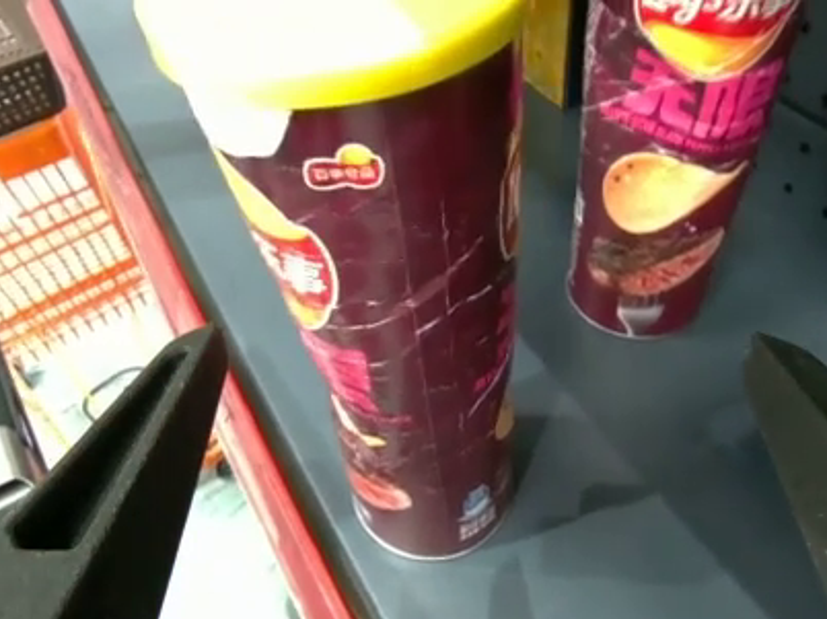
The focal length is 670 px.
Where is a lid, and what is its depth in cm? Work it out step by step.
Location: (295, 54)
Edges: (153, 54), (492, 54)
Apparent span = 492 - 153 = 339 px
Real span: about 6.0 cm
Distance = focal length * real span / apparent span = 670 * 6.0 / 339 = 11.9 cm
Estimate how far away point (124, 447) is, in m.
0.09
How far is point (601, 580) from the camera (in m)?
0.27
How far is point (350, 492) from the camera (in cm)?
30.0
